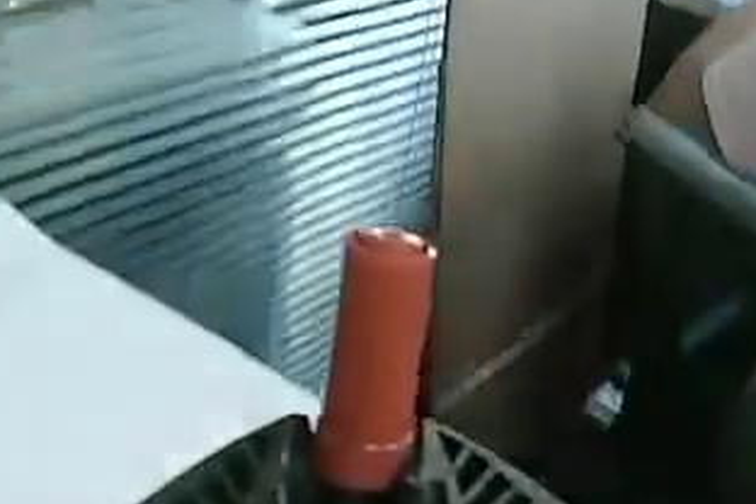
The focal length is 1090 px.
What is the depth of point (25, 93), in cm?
80.3
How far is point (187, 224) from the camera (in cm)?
97.1
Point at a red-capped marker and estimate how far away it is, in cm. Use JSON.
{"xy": [379, 325], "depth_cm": 12.9}
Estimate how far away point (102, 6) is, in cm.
82.4
